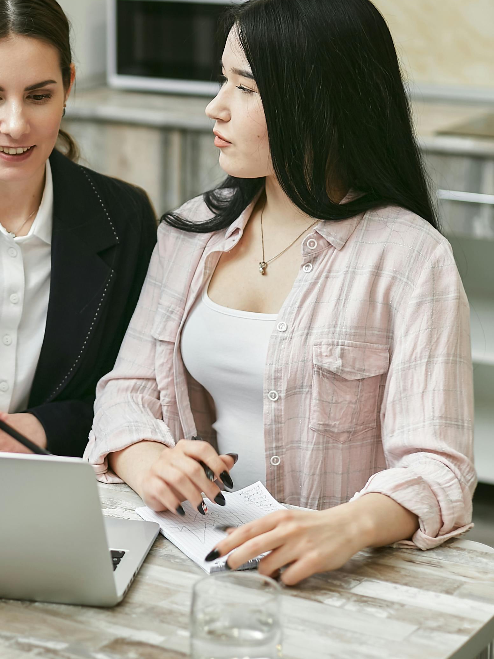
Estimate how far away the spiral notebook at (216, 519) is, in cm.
281.3
